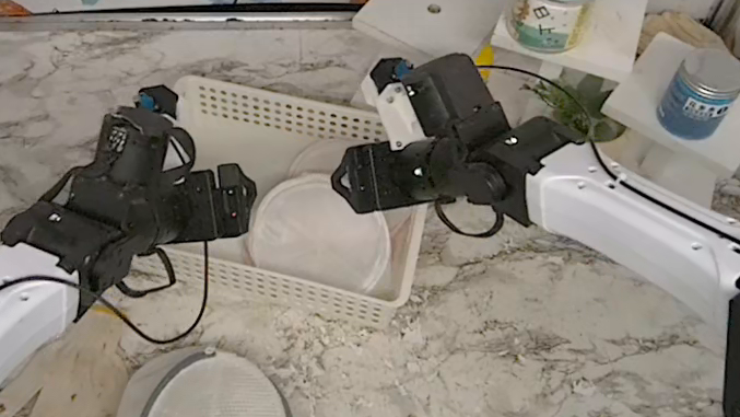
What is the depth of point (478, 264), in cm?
99.0
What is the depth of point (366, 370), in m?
0.905
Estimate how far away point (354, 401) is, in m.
0.884
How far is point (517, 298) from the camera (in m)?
0.962
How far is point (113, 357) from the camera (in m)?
0.909
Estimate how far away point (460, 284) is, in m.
0.972
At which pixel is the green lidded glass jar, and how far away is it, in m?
(551, 6), 0.841 m
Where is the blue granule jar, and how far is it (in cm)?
(695, 99), 85.9 cm
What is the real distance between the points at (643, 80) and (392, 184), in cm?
37.0
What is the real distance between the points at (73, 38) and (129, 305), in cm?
44.9
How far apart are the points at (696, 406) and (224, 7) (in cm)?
81.4
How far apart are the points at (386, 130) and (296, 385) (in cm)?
32.7
